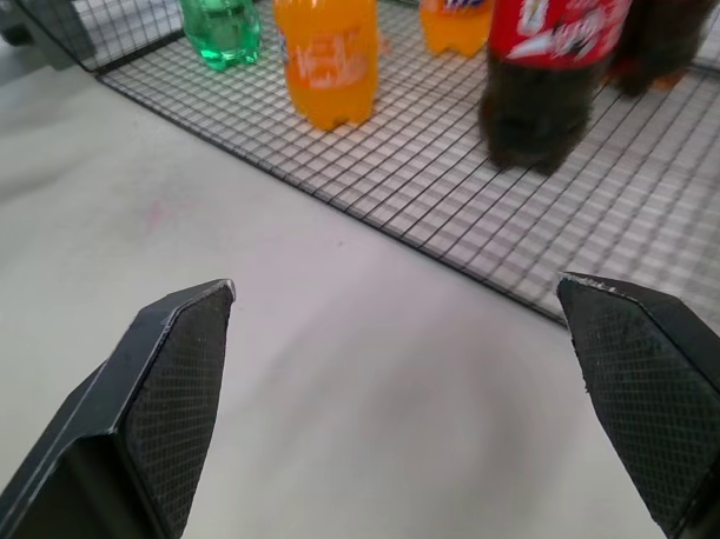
**the depth at the surface at column 338, row 265?**
24.2 centimetres

**How far is the surface at column 80, row 297 located from the surface at column 428, row 172?**
20.9 centimetres

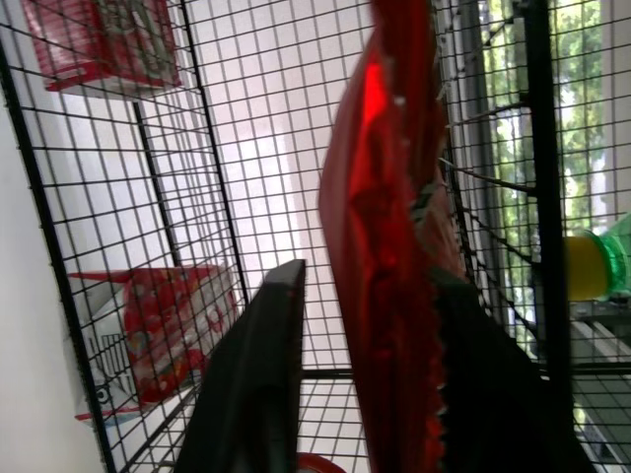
**the depth at the surface at column 401, row 457?**
7.6 centimetres

**How far is the surface at column 183, row 451 located from the surface at column 465, row 309?**
5.5 centimetres

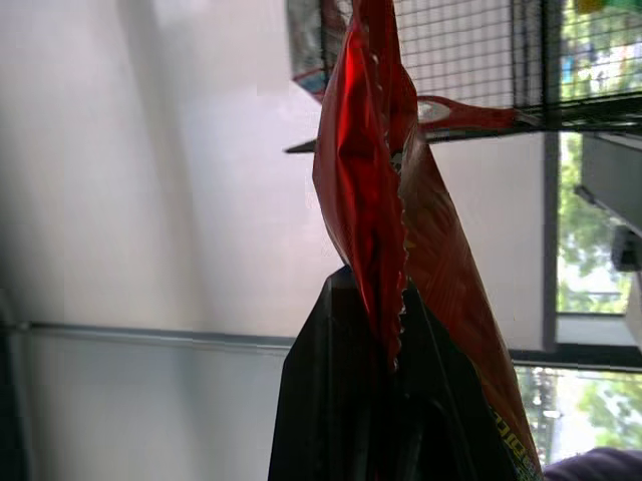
**the depth at the surface at column 387, row 273?**
6.8 centimetres

**How far is the surface at column 369, row 339 located from the surface at column 555, row 244?**
86.2 centimetres

